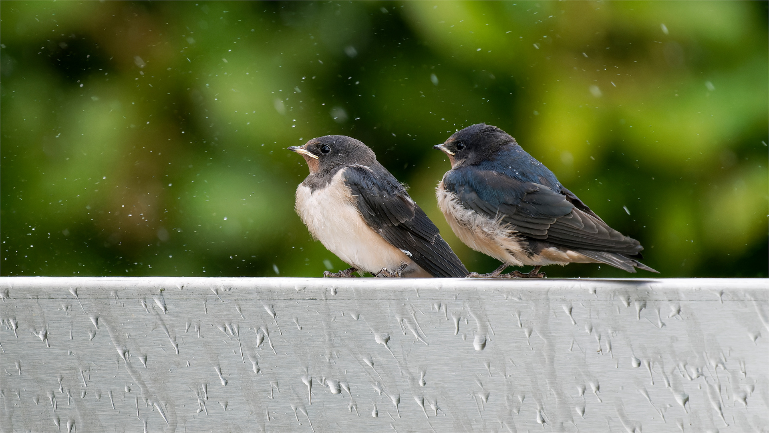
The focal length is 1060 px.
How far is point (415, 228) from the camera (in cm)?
57.2
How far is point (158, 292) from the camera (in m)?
0.392
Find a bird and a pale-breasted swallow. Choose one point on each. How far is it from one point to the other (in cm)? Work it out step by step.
Bird: pixel (522, 208), depth: about 52.5 cm
Pale-breasted swallow: pixel (368, 214), depth: about 57.5 cm
Offset in the image plane: about 7.7 cm
Depth offset = 57.5 - 52.5 = 5.0 cm
Distance = sqrt(offset in the image plane^2 + depth offset^2) = sqrt(7.7^2 + 5.0^2) = 9.2 cm
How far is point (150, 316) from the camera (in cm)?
39.2
